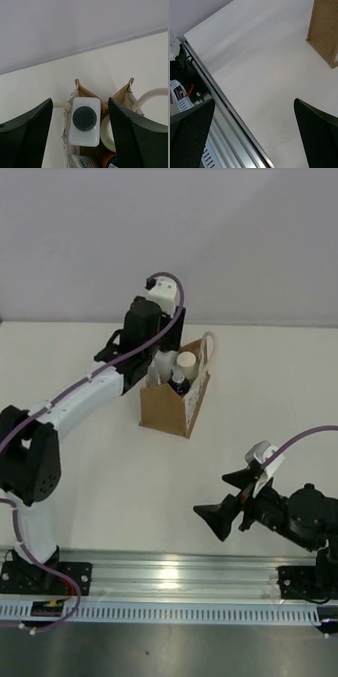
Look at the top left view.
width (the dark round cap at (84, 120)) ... 34 millimeters
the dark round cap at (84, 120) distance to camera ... 192 millimeters
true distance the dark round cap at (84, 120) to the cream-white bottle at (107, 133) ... 46 millimeters
